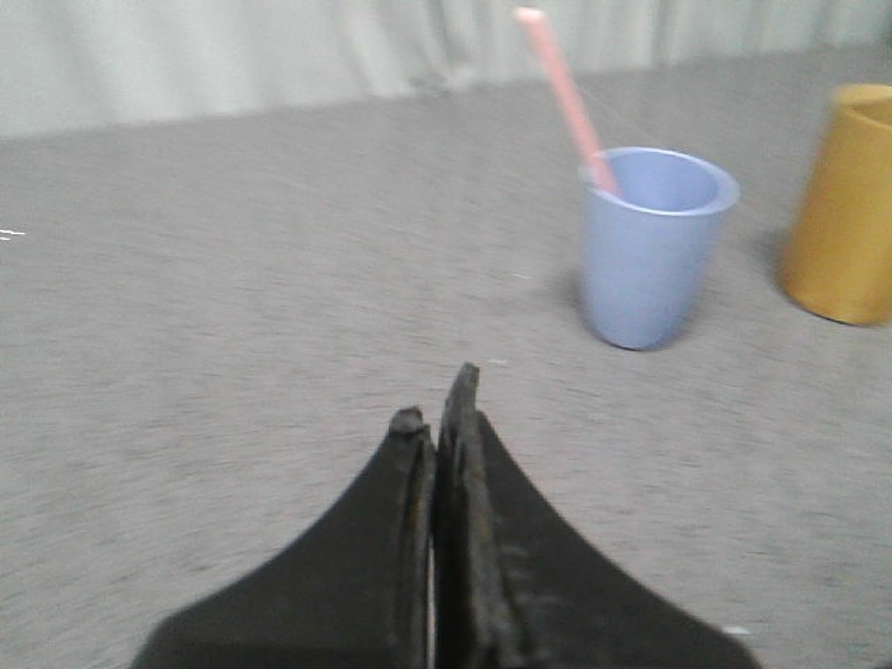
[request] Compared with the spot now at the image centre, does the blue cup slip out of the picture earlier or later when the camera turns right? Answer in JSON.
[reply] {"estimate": "later"}
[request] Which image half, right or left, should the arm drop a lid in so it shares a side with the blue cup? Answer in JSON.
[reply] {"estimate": "right"}
